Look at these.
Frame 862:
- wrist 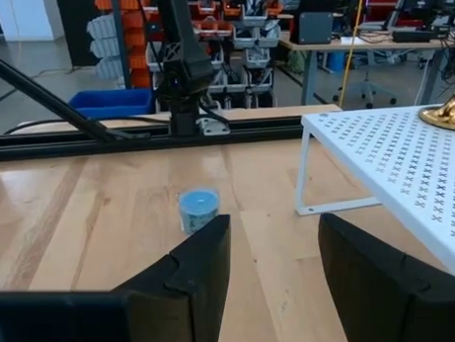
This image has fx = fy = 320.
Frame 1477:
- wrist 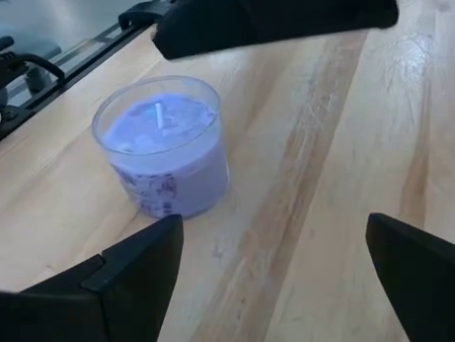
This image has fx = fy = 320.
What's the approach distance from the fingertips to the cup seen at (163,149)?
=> Roughly 2.0 centimetres
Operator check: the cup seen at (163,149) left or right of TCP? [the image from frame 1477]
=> Left
